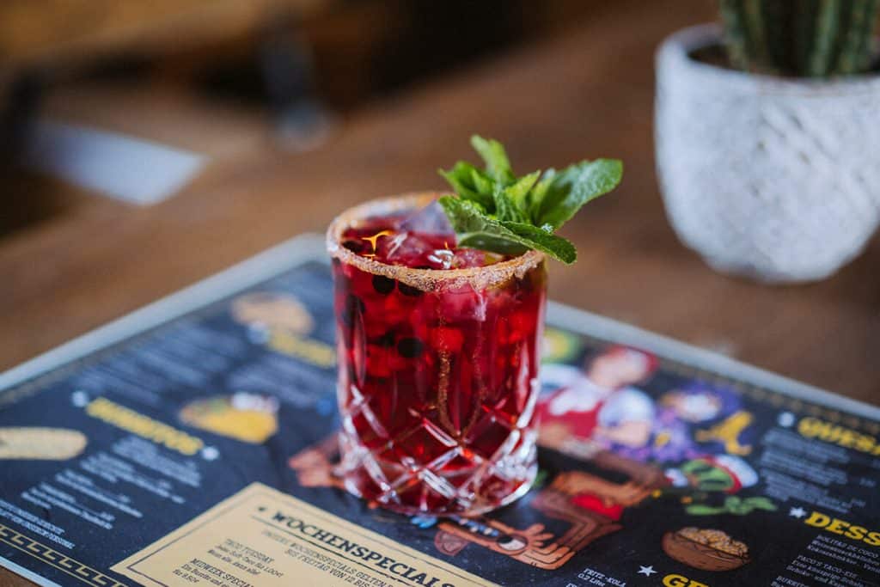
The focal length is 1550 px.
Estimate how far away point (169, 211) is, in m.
0.868
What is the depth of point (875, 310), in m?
0.743
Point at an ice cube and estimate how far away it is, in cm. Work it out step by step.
Position in the image: (429, 221)
Edges: (402, 222), (448, 221)
Size in the image = sqrt((448 - 402)^2 + (222 - 221)^2) = 46 px
True size ≈ 1.8 cm
Depth = focal length * true size / size in the image = 1550 * 1.8 / 46 = 60.7 cm
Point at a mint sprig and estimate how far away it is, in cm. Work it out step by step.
Position in the image: (522, 202)
Edges: (443, 207), (619, 182)
Size in the image = sqrt((619 - 443)^2 + (207 - 182)^2) = 178 px
True size ≈ 6.7 cm
Depth = focal length * true size / size in the image = 1550 * 6.7 / 178 = 58.3 cm
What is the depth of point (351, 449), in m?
0.613
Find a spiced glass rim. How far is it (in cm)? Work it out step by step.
Position in the image: (422, 274)
Edges: (330, 223), (522, 277)
Size in the image = sqrt((522 - 330)^2 + (277 - 223)^2) = 199 px
True size ≈ 7.3 cm
Depth = focal length * true size / size in the image = 1550 * 7.3 / 199 = 56.9 cm
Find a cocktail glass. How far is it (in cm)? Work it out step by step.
Position in the image: (436, 376)
Edges: (406, 196), (456, 513)
Size in the image = sqrt((456 - 406)^2 + (513 - 196)^2) = 321 px
True size ≈ 12.2 cm
Depth = focal length * true size / size in the image = 1550 * 12.2 / 321 = 58.9 cm
